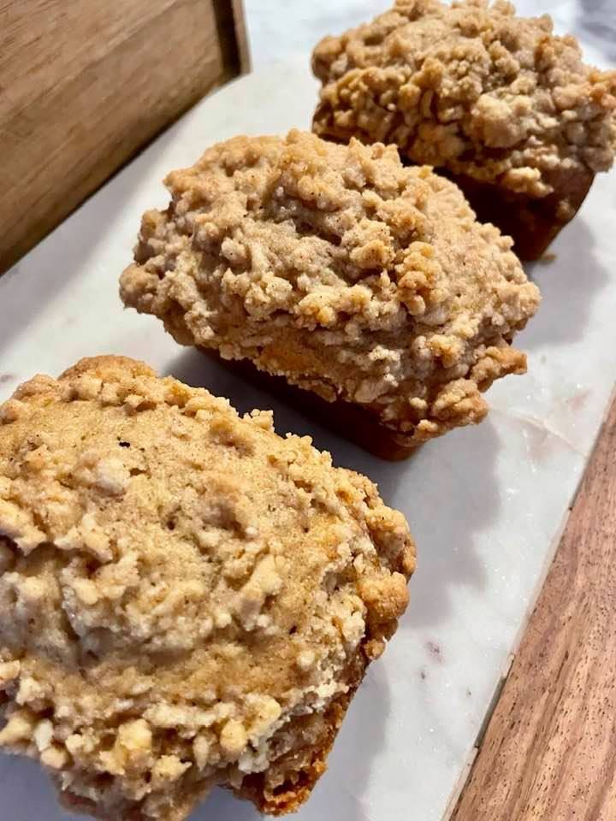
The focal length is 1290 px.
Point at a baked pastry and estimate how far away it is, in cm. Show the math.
Pixel: (336, 281)
Edges: (148, 213), (524, 360)
Size in pixels = sqrt((524 - 148)**2 + (360 - 213)**2) = 404 px
Real size ~ 9.8 cm
Depth = focal length * real size / size in pixels = 1290 * 9.8 / 404 = 31.3 cm
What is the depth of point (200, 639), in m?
0.261
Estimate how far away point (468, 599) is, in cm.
32.7
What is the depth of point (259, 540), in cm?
26.7
